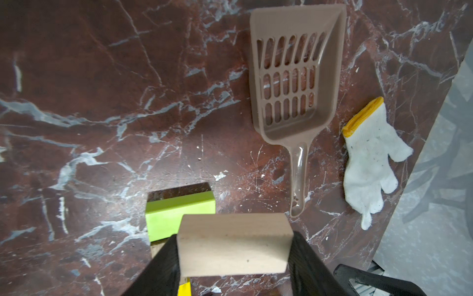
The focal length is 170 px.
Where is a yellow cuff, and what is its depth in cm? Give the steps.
Location: (367, 111)
Opposite edges: (343, 135), (380, 96)
Span in the image = sqrt((380 - 343)^2 + (135 - 96)^2) = 54 px
Physical span: about 7.1 cm
Depth = focal length * physical span / span in the image = 170 * 7.1 / 54 = 22.4 cm
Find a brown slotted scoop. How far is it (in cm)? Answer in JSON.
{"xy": [298, 35], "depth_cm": 13.9}
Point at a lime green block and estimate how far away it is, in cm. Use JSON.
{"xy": [165, 211], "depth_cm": 14.3}
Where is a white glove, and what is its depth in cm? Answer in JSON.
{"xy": [372, 139], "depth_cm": 23.4}
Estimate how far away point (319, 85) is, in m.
0.175
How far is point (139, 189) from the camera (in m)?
0.144
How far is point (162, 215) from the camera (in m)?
0.143
